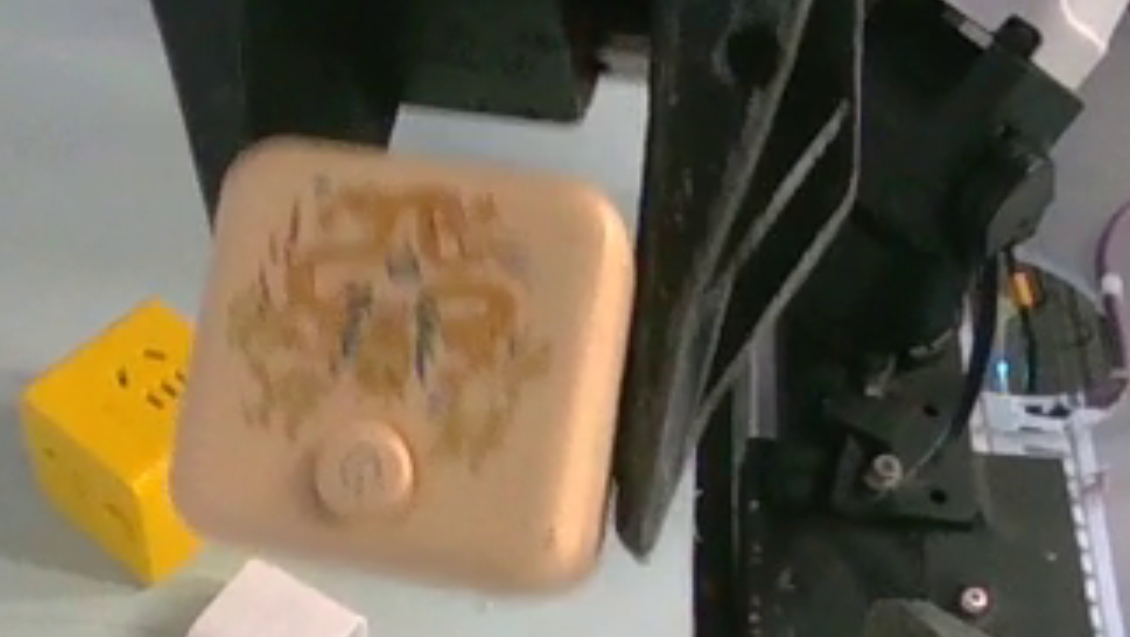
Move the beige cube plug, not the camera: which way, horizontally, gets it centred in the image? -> right
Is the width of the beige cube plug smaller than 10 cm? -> yes
